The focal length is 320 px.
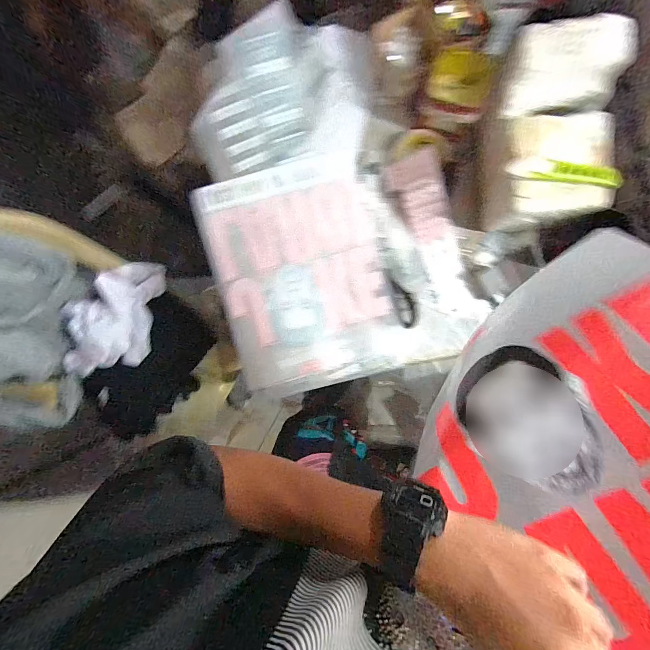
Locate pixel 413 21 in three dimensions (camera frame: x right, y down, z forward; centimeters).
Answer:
(14.6, -49.8, 53.8)

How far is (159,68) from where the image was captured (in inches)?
51.45

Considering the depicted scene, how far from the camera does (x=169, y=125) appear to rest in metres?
1.407

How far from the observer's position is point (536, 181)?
461 mm

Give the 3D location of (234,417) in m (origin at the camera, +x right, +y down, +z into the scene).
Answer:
(-0.372, 0.384, 1.309)

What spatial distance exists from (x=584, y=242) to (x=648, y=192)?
312mm

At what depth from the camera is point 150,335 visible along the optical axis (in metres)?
0.801

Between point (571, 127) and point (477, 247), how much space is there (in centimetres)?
20.1

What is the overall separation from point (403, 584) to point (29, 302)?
0.843 meters

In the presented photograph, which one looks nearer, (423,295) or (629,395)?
(629,395)

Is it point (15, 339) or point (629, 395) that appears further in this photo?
point (15, 339)

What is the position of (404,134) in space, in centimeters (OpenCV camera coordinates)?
(13.9, -33.1, 56.5)

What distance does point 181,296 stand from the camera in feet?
2.753

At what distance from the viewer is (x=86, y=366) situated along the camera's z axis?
0.780 metres

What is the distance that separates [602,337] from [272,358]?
453 mm

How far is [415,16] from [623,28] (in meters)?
0.291

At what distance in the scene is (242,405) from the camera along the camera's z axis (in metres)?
1.309

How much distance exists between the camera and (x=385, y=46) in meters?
0.553

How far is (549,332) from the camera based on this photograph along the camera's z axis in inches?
11.73

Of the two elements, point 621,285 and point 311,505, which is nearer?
point 311,505

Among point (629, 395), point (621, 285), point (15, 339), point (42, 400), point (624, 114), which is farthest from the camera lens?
point (42, 400)

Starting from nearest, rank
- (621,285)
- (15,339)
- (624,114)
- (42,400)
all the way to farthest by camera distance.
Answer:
(621,285), (624,114), (15,339), (42,400)

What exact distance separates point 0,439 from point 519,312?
1.078 m
